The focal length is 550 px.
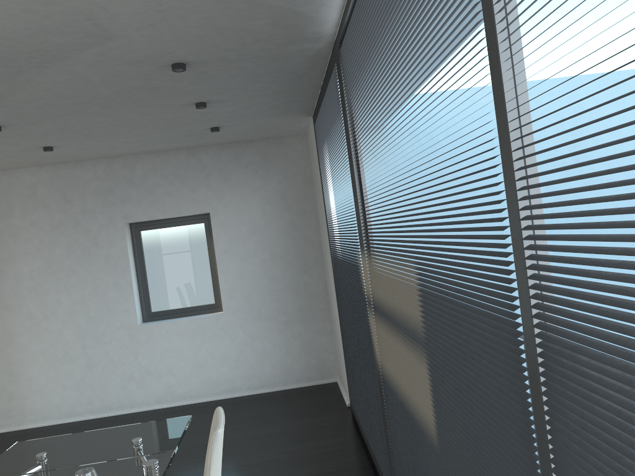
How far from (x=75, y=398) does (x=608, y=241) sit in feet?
19.9

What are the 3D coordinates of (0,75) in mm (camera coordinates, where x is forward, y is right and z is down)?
(2944, -1698, -871)

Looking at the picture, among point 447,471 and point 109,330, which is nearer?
point 447,471

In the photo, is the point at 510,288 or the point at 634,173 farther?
the point at 510,288

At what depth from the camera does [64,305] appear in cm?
577

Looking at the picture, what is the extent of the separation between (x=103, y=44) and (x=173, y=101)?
48.2 inches

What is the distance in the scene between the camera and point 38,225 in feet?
18.9

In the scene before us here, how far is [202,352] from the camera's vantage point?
5879mm

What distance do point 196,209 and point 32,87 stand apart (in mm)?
2738

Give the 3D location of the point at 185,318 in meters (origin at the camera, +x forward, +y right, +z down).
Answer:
(5.89, -1.42, 0.87)

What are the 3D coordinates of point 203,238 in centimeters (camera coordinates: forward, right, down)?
(609, -127, 1)

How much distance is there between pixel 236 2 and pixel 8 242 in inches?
177

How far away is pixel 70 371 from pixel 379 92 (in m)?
4.95

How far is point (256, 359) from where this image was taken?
19.4ft

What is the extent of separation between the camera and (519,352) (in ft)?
3.73

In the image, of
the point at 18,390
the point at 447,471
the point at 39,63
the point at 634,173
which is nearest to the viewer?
the point at 634,173

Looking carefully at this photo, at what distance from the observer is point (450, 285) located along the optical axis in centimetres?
164

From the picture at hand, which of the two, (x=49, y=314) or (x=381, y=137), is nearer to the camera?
(x=381, y=137)

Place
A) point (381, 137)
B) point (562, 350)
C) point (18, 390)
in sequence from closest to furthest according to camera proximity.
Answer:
point (562, 350) → point (381, 137) → point (18, 390)

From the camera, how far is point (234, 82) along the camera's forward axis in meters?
3.64

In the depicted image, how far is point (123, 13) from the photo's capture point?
2395 millimetres

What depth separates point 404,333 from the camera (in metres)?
2.26

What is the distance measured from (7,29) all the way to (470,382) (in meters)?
2.37
